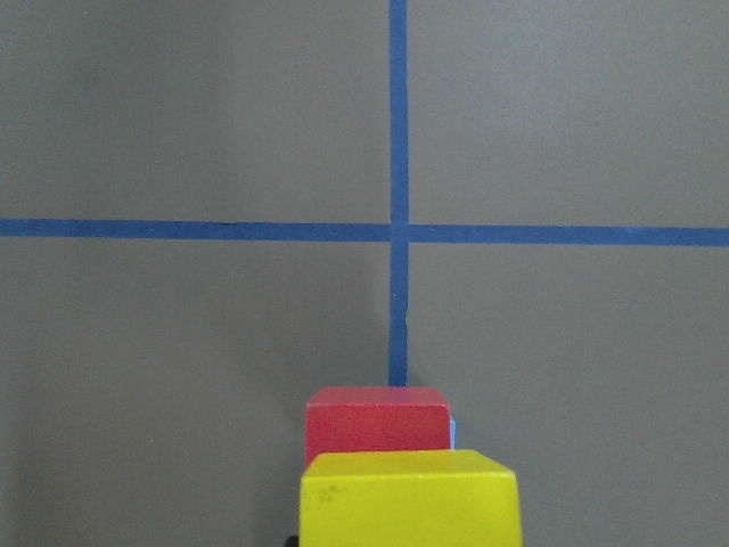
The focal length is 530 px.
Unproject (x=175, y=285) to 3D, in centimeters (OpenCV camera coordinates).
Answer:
(-10.3, 0.5, 29.0)

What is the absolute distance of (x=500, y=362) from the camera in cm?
28.1

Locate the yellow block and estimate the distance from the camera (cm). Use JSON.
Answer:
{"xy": [409, 499], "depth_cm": 13.2}

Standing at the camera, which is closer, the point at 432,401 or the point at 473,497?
the point at 473,497

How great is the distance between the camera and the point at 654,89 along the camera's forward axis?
29.2cm

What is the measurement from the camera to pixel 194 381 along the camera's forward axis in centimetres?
28.5

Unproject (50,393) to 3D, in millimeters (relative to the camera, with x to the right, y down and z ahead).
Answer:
(-171, 64, 287)

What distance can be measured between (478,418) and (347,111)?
0.182 meters

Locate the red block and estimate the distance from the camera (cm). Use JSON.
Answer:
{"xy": [376, 423], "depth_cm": 18.3}

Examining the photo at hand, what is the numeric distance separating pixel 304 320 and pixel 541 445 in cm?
14.1

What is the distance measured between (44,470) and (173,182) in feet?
0.558

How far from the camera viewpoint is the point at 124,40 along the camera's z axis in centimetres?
30.4

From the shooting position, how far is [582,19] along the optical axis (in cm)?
29.6

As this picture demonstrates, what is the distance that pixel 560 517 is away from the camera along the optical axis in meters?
0.272

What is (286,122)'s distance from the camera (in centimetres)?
29.6

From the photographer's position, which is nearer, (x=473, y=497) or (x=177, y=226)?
(x=473, y=497)

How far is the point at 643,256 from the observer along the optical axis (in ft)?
0.930

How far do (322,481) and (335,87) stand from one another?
0.228 m

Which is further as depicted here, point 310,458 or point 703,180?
point 703,180
